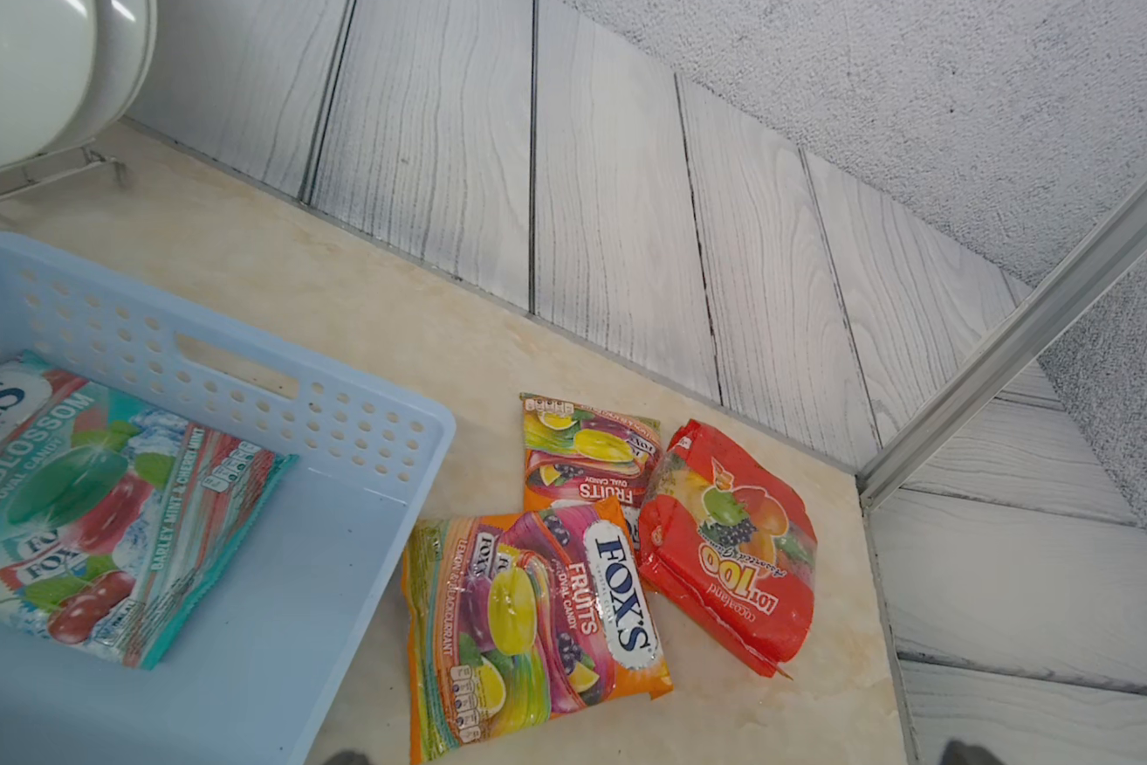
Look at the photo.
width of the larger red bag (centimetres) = 14.6
